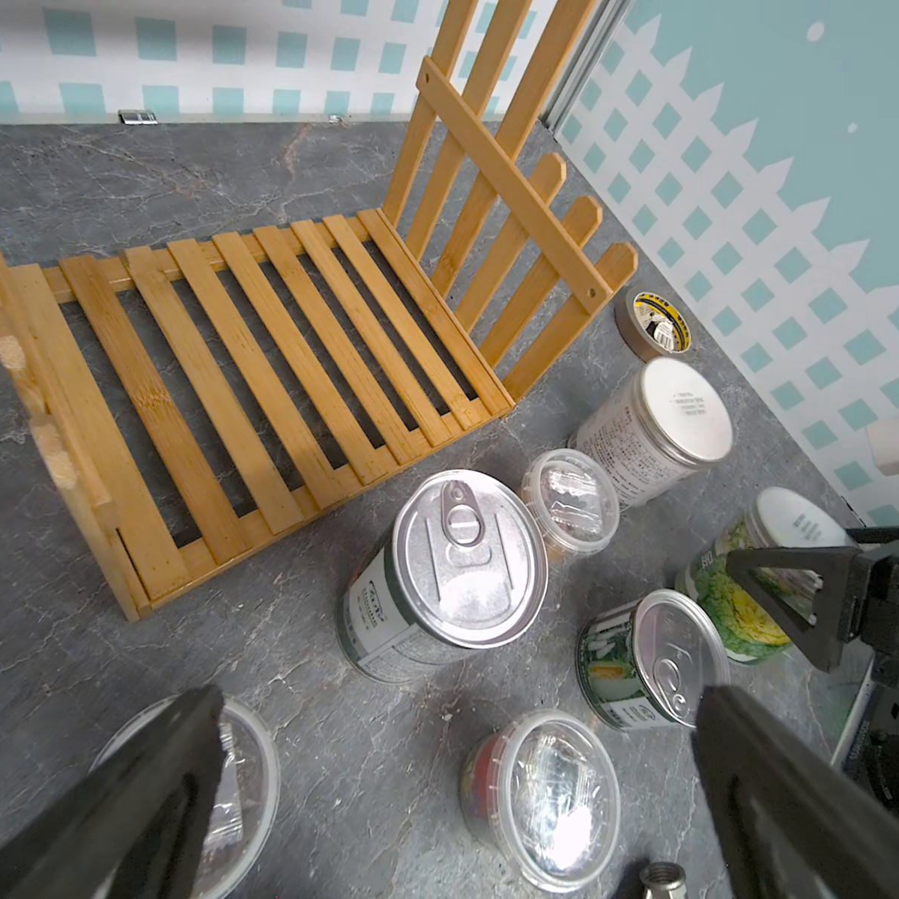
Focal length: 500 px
lateral correction for the white-lidded jar near [658, 432] ... right
side shift to align with the tin can near [649, 650] ... right: 12.2 centimeters
fingers to the tin can near [649, 650] forward along the gripper's axis ... 16.0 centimeters
